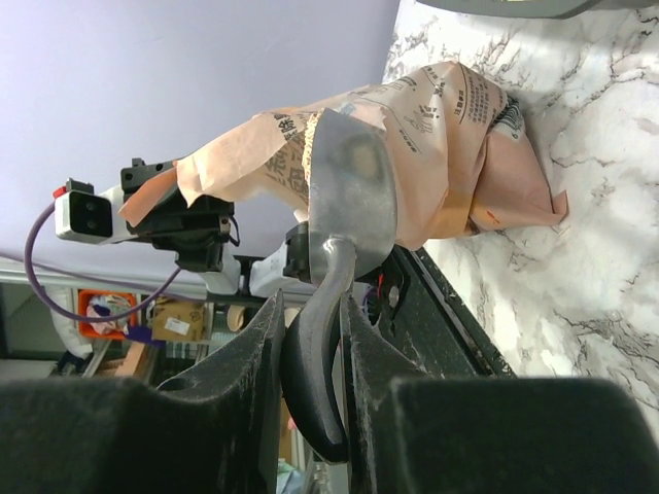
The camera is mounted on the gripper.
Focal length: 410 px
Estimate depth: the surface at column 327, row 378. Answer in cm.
11.7 cm
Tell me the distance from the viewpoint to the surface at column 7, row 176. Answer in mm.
754 mm
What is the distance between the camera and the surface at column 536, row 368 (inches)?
10.9 in
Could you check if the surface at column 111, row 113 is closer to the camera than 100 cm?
yes
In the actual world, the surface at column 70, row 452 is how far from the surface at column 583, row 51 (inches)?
13.2 in
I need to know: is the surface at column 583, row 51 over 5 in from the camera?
yes
